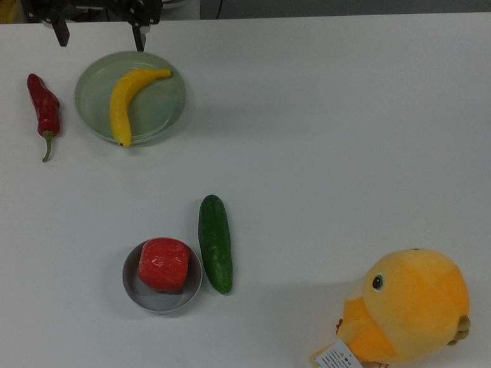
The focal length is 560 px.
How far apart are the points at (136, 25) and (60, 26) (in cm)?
9.6
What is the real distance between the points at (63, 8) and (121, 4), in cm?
6.4
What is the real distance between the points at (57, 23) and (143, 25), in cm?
10.0
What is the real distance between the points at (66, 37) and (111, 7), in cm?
9.9
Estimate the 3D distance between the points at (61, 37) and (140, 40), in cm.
9.3
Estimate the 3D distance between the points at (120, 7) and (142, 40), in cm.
5.5
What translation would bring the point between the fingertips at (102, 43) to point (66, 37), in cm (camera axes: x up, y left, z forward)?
0.7, 4.3, 0.1
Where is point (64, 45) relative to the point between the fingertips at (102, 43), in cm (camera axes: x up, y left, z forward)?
-0.3, 4.4, -0.3
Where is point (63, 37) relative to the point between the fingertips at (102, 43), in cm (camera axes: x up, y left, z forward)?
0.4, 4.4, -1.1
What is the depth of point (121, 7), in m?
0.599
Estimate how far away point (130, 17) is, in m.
0.611
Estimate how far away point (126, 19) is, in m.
0.614
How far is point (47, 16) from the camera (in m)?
0.625
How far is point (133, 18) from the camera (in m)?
0.611
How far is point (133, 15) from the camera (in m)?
0.610
